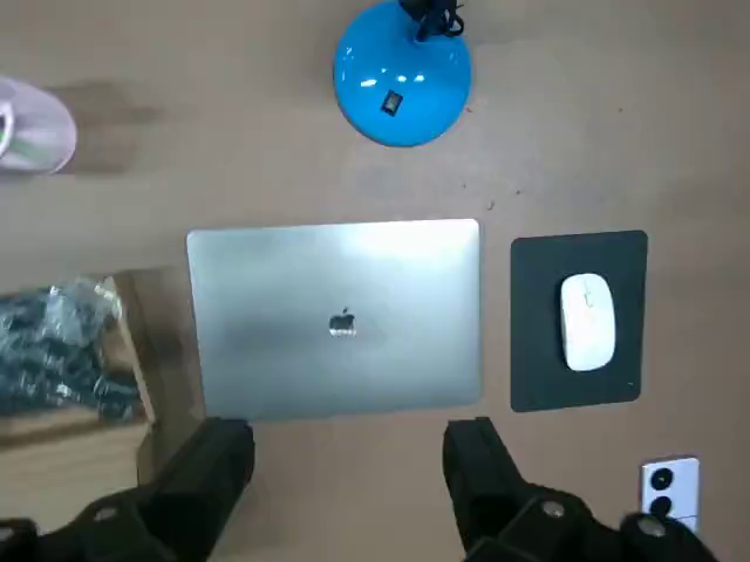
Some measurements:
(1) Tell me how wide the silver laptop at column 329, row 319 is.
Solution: 21.0 centimeters.
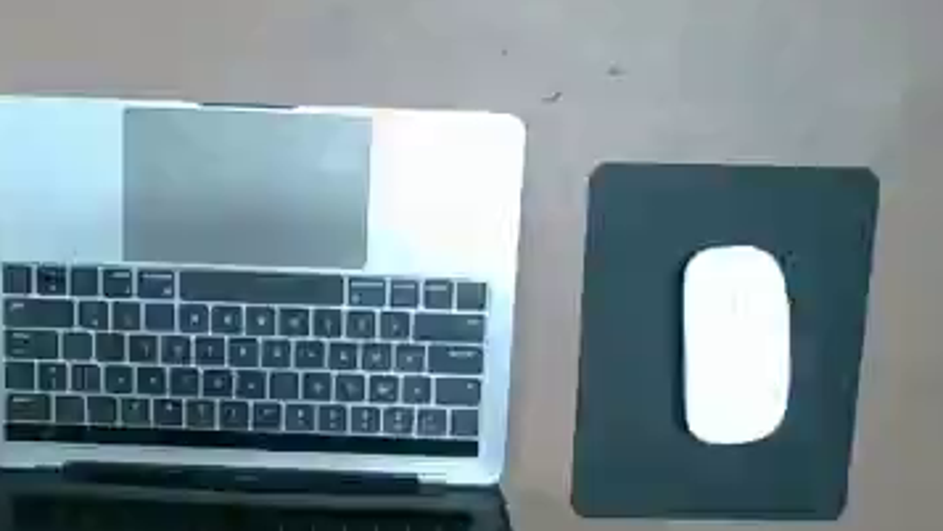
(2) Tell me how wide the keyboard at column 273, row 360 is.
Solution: 10.1 centimeters.
